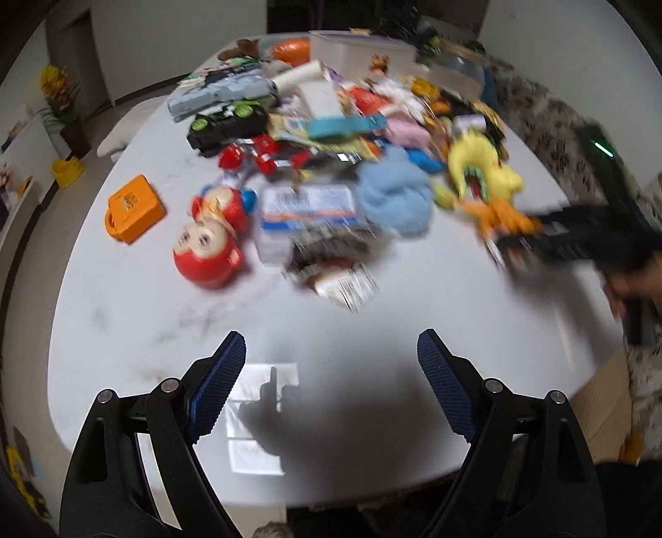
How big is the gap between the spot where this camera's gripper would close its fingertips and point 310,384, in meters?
0.046

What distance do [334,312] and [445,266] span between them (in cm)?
10.5

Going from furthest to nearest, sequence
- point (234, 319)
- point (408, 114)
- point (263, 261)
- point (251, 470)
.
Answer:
point (408, 114) → point (263, 261) → point (234, 319) → point (251, 470)

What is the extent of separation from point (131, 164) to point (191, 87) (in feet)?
0.878

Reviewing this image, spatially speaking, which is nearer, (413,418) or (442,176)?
(413,418)

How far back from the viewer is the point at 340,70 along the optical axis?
1.159ft

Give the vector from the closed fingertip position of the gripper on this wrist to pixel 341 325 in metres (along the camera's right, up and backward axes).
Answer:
(0.006, -0.004, -0.042)

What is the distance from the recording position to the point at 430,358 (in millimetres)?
96

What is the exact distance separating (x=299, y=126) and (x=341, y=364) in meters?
0.209

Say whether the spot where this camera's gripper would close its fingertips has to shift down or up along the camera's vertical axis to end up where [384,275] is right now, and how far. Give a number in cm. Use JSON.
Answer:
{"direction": "up", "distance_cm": 3.0}

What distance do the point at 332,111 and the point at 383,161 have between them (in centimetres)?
6.7

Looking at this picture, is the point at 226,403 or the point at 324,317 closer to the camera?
the point at 226,403

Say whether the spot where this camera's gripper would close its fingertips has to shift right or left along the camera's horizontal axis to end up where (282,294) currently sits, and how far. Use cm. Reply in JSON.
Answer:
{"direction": "left", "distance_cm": 3.7}

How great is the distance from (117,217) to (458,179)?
14.11 inches

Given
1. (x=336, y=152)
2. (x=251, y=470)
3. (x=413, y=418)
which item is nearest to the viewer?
(x=251, y=470)

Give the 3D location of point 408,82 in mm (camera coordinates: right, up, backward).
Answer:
(129, 321, -339)

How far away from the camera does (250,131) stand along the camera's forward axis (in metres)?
0.247

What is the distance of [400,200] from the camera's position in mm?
199

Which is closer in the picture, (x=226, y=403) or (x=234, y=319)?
(x=226, y=403)

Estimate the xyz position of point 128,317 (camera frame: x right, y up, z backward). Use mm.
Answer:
(-168, -39, -156)

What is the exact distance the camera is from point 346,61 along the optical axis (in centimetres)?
33.4

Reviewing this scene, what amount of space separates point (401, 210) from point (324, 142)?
9.5cm

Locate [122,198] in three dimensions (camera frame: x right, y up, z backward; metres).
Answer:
(-0.224, 0.075, -0.193)

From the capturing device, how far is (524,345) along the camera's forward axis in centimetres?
17.2

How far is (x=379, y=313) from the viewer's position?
180 mm

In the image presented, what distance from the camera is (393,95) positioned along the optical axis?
0.263 m

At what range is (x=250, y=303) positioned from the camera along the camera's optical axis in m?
0.175
